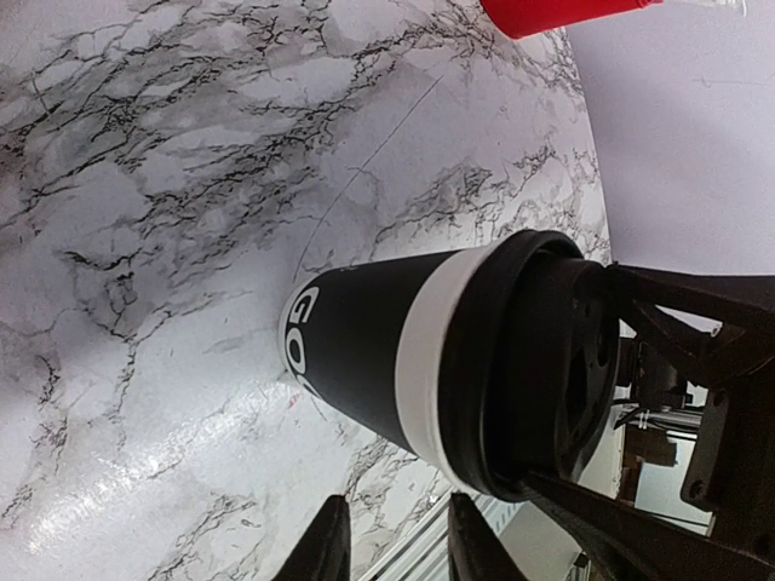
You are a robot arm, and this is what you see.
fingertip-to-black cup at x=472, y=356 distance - 43 millimetres
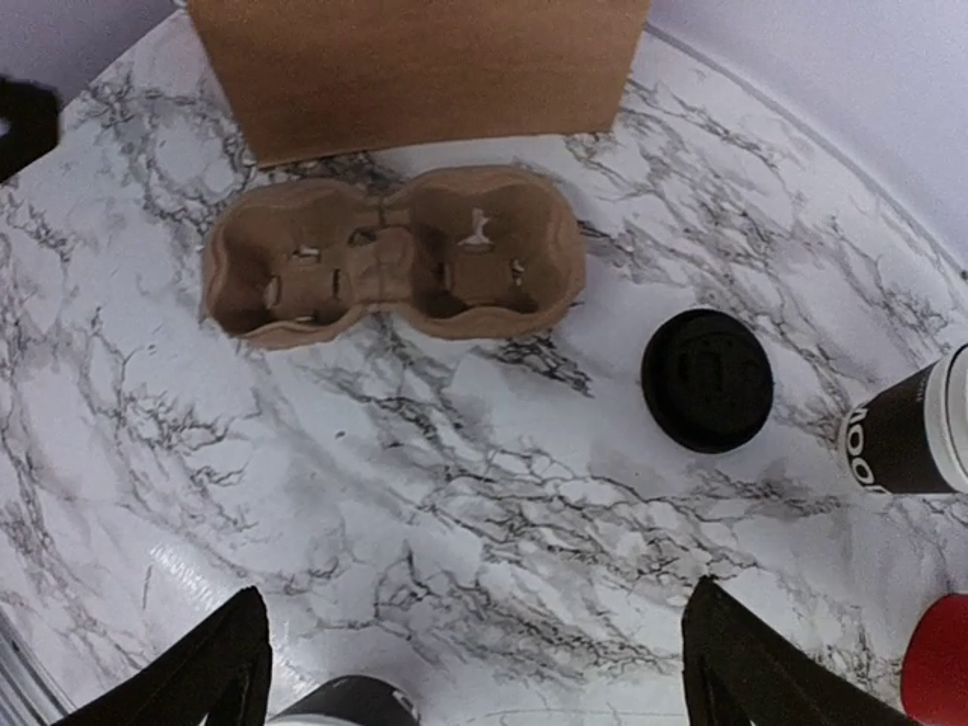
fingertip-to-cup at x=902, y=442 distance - 271 millimetres
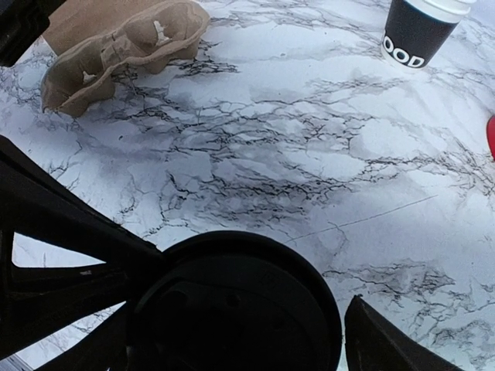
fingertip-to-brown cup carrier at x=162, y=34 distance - 326 millimetres
